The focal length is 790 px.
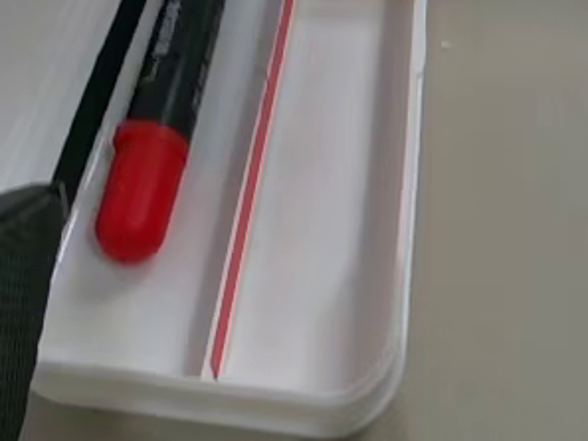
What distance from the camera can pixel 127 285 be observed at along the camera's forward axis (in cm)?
17.9

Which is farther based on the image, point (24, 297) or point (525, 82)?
point (525, 82)

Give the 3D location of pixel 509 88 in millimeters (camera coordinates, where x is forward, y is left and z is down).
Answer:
(208, -58, -36)

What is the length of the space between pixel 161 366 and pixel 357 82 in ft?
0.301

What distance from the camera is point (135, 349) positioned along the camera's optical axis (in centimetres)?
16.8

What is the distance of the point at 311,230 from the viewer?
0.603 ft

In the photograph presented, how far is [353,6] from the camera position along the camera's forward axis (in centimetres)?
22.3

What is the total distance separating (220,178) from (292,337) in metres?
0.048

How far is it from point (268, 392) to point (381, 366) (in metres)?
0.023

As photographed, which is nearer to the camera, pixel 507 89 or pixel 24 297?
pixel 24 297

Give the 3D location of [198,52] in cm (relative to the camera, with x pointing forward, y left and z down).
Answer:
(20.6, 2.5, -4.5)

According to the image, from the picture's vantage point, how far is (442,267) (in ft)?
0.585

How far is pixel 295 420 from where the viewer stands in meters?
0.154

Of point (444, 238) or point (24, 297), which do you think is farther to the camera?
point (444, 238)

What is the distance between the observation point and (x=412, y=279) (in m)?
0.177

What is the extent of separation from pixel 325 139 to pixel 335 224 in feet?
0.085

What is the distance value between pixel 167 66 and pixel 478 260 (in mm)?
91

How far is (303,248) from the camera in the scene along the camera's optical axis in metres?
0.182

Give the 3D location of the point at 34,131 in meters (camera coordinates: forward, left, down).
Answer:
(0.187, 0.063, -0.022)

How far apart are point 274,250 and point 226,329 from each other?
0.073 ft

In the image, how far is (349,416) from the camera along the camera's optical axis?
0.505 feet
